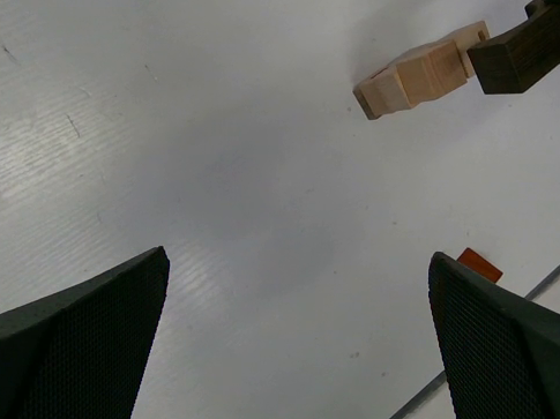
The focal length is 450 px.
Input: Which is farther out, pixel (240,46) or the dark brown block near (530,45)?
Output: pixel (240,46)
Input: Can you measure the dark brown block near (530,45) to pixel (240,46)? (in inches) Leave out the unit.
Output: 8.1
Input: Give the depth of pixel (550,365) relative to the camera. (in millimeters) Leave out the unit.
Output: 67
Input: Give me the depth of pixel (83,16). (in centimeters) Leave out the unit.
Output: 31.3
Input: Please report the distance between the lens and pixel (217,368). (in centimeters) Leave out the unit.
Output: 37.6
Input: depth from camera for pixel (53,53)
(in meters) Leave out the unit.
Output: 0.311
